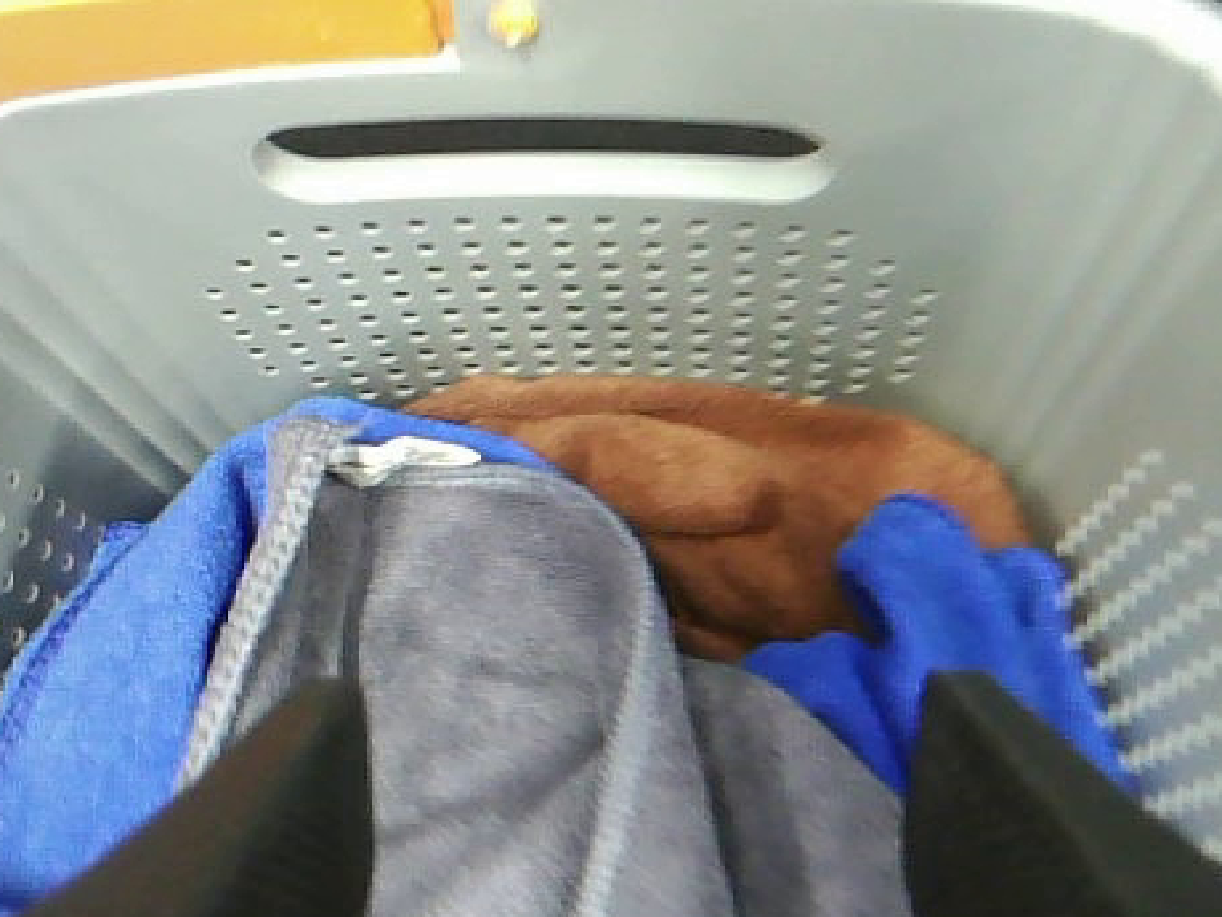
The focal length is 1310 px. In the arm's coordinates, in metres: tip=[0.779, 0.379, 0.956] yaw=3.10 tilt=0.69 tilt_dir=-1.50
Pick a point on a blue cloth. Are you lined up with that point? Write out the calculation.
Blue cloth: pixel (81, 668)
Going straight down, the gripper lands at: (683, 819)
Gap right in the image ≈ -0.121 m
Gap up in the image ≈ 0.028 m
Image right, in the arm's axes = (cos(yaw), sin(yaw)) = (cos(3.10), sin(3.10)) = (-0.999, 0.042)
Image up, in the arm's axes = (-sin(yaw), cos(yaw)) = (-0.042, -0.999)
Move = gap right × image right + gap up × image up = -0.121 × (-0.999, 0.042) + 0.028 × (-0.042, -0.999) = (0.120, -0.033) m
New position = tip + move = (0.779, 0.379) + (0.120, -0.033) = (0.899, 0.346) m
Length of the move = √(0.120² + (-0.033)²) = 0.124 m
Lined up (within 0.02 m)? 0.124 ≥ 0.02, so no
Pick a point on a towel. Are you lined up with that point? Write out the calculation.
Towel: pixel (487, 641)
Going straight down, the gripper lands at: (683, 819)
Gap right in the image ≈ -0.042 m
Gap up in the image ≈ 0.035 m
Image right, in the arm's axes = (cos(yaw), sin(yaw)) = (cos(3.10), sin(3.10)) = (-0.999, 0.042)
Image up, in the arm's axes = (-sin(yaw), cos(yaw)) = (-0.042, -0.999)
Move = gap right × image right + gap up × image up = -0.042 × (-0.999, 0.042) + 0.035 × (-0.042, -0.999) = (0.040, -0.037) m
New position = tip + move = (0.779, 0.379) + (0.040, -0.037) = (0.819, 0.342) m
Length of the move = √(0.040² + (-0.037)²) = 0.054 m
Lined up (within 0.02 m)? 0.054 ≥ 0.02, so no
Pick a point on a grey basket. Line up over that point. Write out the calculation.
Grey basket: pixel (1066, 192)
Going straight down, the gripper lands at: (683, 819)
Gap right in the image ≈ 0.069 m
Gap up in the image ≈ 0.105 m
Image right, in the arm's axes = (cos(yaw), sin(yaw)) = (cos(3.10), sin(3.10)) = (-0.999, 0.042)
Image up, in the arm's axes = (-sin(yaw), cos(yaw)) = (-0.042, -0.999)
Move = gap right × image right + gap up × image up = 0.069 × (-0.999, 0.042) + 0.105 × (-0.042, -0.999) = (-0.073, -0.102) m
New position = tip + move = (0.779, 0.379) + (-0.073, -0.102) = (0.706, 0.277) m
Length of the move = √((-0.073)² + (-0.102)²) = 0.125 m
Lined up to begin with (within 0.02 m)? 0.125 ≥ 0.02, so no
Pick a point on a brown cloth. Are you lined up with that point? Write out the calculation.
Brown cloth: pixel (723, 469)
Going straight down, the gripper lands at: (683, 819)
Gap right in the image ≈ 0.008 m
Gap up in the image ≈ 0.078 m
Image right, in the arm's axes = (cos(yaw), sin(yaw)) = (cos(3.10), sin(3.10)) = (-0.999, 0.042)
Image up, in the arm's axes = (-sin(yaw), cos(yaw)) = (-0.042, -0.999)
Move = gap right × image right + gap up × image up = 0.008 × (-0.999, 0.042) + 0.078 × (-0.042, -0.999) = (-0.011, -0.078) m
New position = tip + move = (0.779, 0.379) + (-0.011, -0.078) = (0.768, 0.301) m
Length of the move = √((-0.011)² + (-0.078)²) = 0.079 m
Lined up (within 0.02 m)? 0.079 ≥ 0.02, so no
